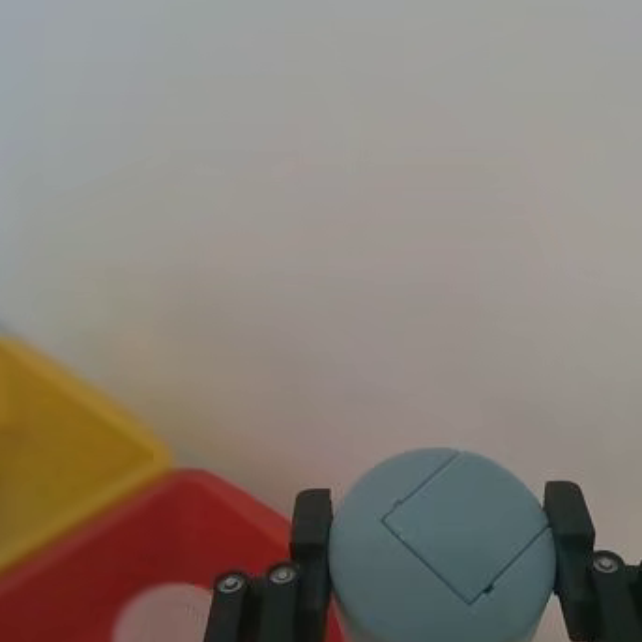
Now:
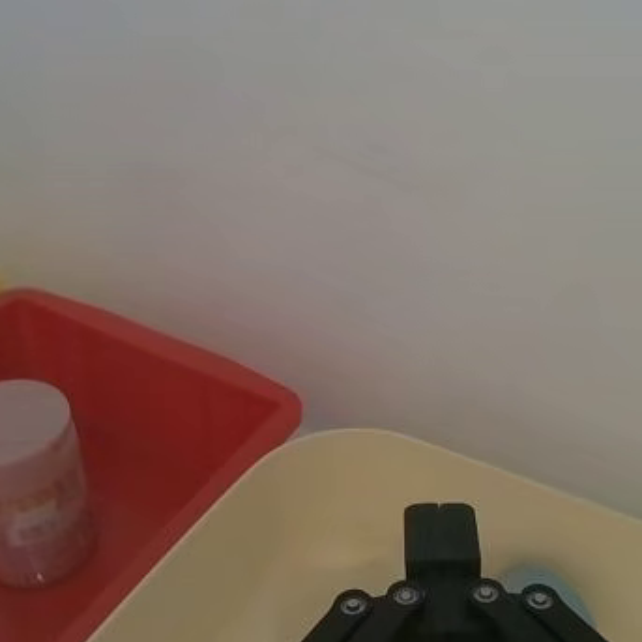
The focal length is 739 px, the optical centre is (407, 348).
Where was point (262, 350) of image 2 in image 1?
hidden
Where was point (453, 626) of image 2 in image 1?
moved
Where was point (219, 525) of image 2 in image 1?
out of view
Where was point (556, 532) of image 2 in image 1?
out of view
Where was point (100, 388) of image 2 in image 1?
hidden
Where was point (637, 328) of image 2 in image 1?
out of view
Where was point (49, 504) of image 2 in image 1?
out of view
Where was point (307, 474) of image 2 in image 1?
out of view
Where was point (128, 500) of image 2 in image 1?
out of view
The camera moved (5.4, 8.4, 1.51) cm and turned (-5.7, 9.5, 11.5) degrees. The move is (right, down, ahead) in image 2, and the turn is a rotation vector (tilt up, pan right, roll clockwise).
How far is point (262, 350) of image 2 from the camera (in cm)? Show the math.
In image 1: hidden, so can't triangulate
Estimated depth ≈ 40.8 cm
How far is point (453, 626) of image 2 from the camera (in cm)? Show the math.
In image 1: it moved, so can't triangulate
Estimated depth ≈ 13.6 cm
